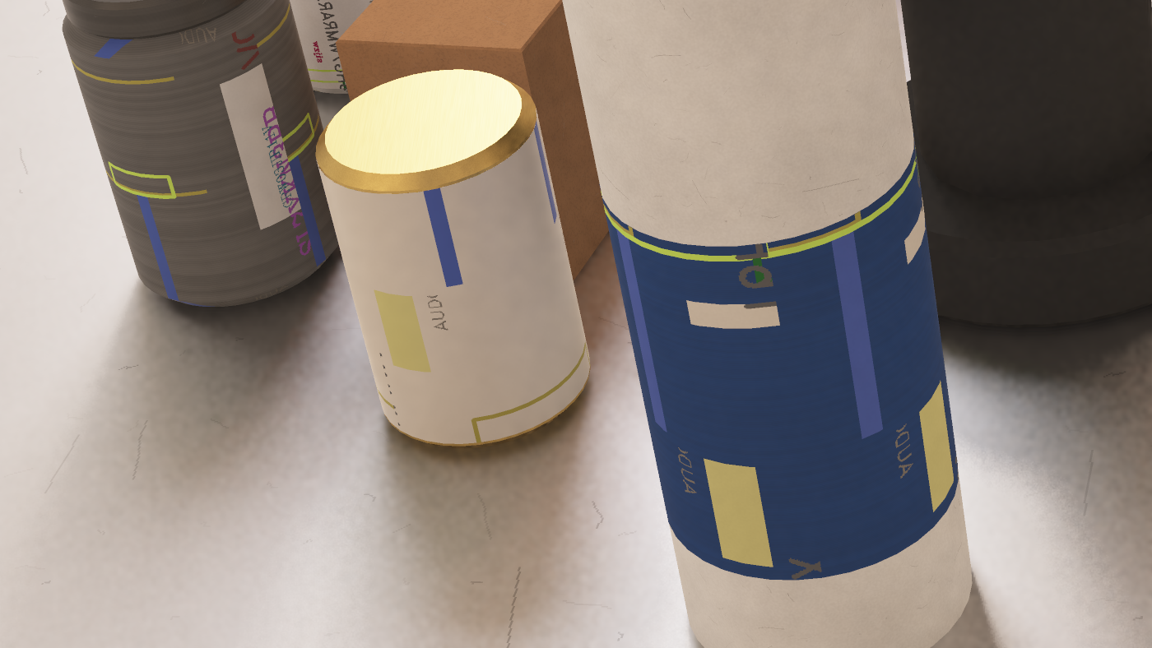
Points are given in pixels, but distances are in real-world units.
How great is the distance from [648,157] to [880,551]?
0.145m

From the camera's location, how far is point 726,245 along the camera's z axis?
0.777 meters

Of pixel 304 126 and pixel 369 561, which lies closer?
pixel 369 561

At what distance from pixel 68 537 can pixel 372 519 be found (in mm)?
107

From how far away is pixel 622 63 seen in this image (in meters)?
0.757

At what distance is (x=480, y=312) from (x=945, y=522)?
18.4 cm

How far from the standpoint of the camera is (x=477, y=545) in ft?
3.103

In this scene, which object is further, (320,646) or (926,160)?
(926,160)

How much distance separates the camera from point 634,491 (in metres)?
0.955

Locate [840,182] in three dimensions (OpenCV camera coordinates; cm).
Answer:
(7.0, -3.7, 77.2)

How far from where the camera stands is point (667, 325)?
0.804 m

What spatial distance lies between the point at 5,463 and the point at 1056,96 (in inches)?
15.27

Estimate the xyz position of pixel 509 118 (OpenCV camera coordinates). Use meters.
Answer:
(-0.022, -0.067, 0.949)

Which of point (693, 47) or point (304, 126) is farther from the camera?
point (304, 126)

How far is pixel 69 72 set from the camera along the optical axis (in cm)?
128.0

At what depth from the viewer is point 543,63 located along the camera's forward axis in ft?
3.371

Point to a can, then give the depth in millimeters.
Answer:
(455, 256), 944 millimeters

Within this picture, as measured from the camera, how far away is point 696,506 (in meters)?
0.841
